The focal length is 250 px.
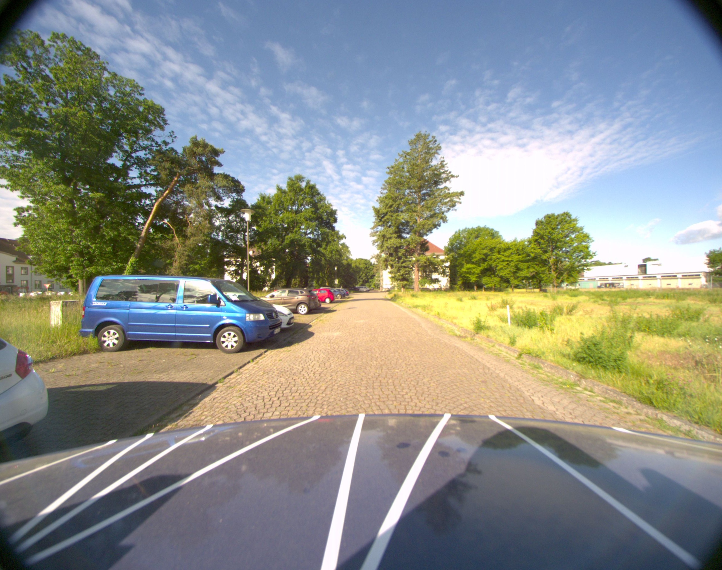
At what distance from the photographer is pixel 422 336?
866 cm

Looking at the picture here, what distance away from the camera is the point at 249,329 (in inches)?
248

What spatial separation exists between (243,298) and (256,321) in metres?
1.61

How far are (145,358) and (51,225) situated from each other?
34798mm

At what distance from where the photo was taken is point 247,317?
6.35 metres

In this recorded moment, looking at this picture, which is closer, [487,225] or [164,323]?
[164,323]

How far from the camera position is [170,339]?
6.22 metres

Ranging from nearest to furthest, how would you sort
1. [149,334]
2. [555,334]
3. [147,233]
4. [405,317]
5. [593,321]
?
[149,334], [555,334], [593,321], [405,317], [147,233]

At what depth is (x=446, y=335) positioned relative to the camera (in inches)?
360

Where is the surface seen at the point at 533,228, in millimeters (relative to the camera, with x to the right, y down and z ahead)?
(25792, -8921, 38152)

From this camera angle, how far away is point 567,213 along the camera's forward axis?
3482cm

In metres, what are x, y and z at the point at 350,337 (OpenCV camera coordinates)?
(-0.41, 1.68, 8.61)

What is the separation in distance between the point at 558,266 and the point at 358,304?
3152 centimetres

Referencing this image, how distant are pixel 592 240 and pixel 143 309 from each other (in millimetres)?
44840

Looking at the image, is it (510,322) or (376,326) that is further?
(376,326)

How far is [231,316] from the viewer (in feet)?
20.5

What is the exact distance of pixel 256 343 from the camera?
21.1 feet

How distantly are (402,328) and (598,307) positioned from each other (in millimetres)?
15248

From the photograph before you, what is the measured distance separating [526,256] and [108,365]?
45.8 meters

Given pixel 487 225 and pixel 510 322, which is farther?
pixel 487 225

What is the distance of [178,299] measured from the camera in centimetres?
633

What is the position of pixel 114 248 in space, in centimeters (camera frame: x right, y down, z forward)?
(-2867, -448, 2933)

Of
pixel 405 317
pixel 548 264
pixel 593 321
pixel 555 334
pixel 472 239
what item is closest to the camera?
pixel 555 334
